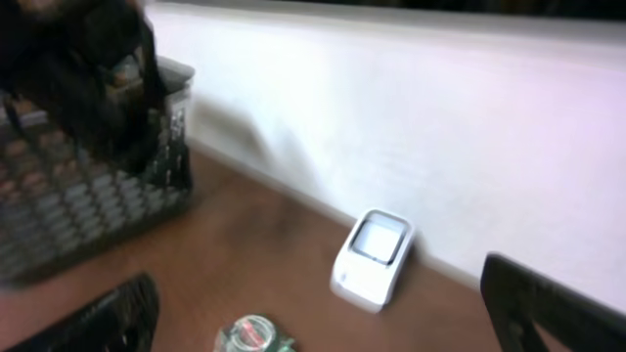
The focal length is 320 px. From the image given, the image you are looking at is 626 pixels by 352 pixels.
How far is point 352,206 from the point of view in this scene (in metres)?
0.638

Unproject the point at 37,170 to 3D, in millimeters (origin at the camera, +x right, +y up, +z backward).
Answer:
(-383, 6, -441)

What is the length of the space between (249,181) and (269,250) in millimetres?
227

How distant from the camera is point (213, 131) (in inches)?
33.12

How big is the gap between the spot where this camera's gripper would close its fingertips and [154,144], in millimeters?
300

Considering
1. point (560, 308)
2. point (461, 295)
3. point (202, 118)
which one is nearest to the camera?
point (560, 308)

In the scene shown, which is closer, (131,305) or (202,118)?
(131,305)

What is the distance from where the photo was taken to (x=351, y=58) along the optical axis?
485 mm

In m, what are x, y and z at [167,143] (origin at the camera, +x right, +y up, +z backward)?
(-0.156, 0.034, -0.346)

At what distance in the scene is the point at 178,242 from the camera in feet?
1.877

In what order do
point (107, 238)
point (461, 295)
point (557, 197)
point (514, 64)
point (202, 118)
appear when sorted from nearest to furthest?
point (514, 64), point (557, 197), point (461, 295), point (107, 238), point (202, 118)

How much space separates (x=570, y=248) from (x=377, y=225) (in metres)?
0.251

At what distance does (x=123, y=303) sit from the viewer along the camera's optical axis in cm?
7.7

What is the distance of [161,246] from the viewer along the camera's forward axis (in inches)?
22.27

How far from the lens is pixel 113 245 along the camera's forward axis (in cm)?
56.7

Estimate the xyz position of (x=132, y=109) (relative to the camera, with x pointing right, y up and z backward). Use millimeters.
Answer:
(-188, 69, -333)

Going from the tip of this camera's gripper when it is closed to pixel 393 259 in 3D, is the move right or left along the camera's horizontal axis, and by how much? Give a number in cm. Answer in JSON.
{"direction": "right", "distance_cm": 11.9}

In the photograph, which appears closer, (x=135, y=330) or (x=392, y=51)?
(x=135, y=330)

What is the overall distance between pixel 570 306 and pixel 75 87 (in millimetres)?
356

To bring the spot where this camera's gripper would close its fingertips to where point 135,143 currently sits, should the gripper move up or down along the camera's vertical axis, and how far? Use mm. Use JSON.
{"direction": "up", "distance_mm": 68}

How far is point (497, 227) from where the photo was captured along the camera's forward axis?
0.461m

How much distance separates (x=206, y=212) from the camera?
2.109 ft

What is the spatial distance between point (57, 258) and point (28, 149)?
198mm

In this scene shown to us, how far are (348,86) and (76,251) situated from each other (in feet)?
1.745

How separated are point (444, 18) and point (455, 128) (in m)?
0.142

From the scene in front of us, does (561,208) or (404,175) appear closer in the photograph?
(561,208)

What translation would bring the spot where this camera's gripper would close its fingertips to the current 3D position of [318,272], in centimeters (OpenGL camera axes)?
(1.4, -12.4, -42.1)
